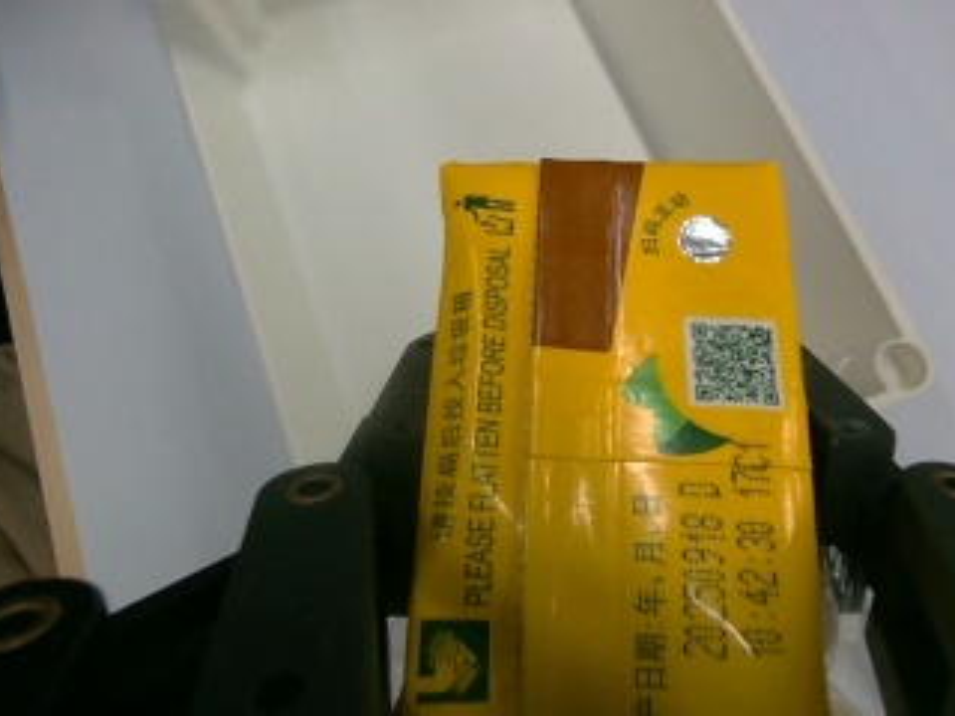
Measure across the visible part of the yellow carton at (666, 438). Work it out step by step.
Physical span: about 4.3 cm
Edge pixels: (431, 438), (807, 438)
Span in pixels = 807 - 431 = 376 px
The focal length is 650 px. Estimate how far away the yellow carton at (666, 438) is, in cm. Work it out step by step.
Distance = focal length * physical span / span in pixels = 650 * 4.3 / 376 = 7.4 cm
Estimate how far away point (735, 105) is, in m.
0.25
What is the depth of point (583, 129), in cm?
31.0
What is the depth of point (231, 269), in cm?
25.8
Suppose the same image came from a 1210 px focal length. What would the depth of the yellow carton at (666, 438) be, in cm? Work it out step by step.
Distance = focal length * physical span / span in pixels = 1210 * 4.3 / 376 = 13.8 cm
